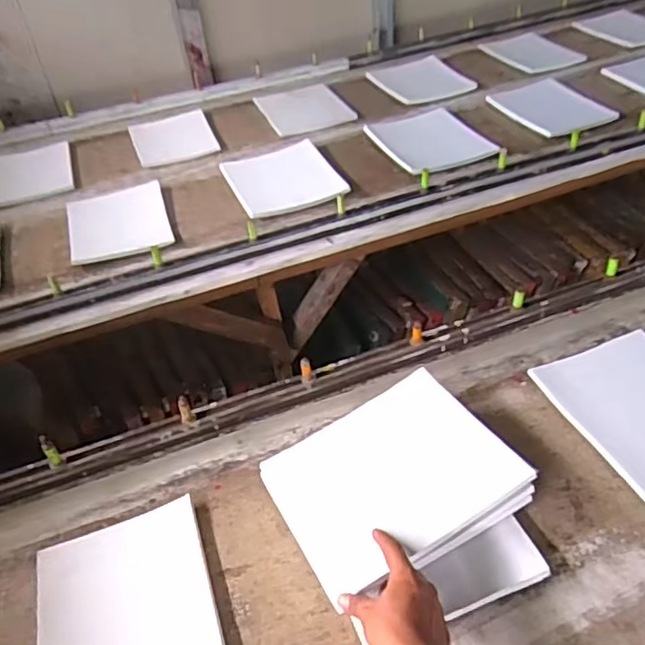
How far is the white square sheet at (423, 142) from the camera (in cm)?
142.9
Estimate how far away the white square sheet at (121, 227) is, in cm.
129.0
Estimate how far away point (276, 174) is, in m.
1.335
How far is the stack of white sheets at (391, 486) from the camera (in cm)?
76.0
